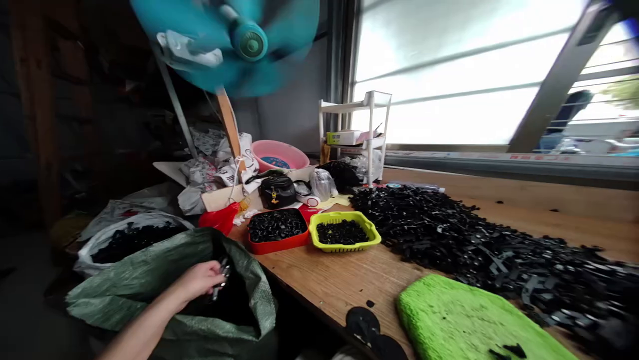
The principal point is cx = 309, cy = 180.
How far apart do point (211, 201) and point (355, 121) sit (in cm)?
97.3

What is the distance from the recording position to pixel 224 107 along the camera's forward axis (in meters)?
0.50

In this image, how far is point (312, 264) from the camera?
385mm

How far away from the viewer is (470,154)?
26.95 inches

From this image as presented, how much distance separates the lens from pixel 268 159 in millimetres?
1033

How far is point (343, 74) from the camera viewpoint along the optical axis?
865 mm

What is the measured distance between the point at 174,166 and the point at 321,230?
831mm

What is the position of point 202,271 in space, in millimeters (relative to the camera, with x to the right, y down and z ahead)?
(-225, 254, 330)

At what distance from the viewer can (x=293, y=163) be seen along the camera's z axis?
39.50 inches

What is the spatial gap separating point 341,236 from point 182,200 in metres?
0.65

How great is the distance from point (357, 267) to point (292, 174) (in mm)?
529

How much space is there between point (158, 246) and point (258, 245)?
273 mm

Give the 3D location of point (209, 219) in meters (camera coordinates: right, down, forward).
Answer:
(-0.336, 0.173, 0.530)

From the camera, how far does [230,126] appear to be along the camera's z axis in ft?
1.72

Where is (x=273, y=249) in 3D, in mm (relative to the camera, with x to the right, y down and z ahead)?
(-95, 240, 418)

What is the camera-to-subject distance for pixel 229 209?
539mm

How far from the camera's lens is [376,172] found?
0.84 meters

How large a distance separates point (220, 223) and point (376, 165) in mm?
770
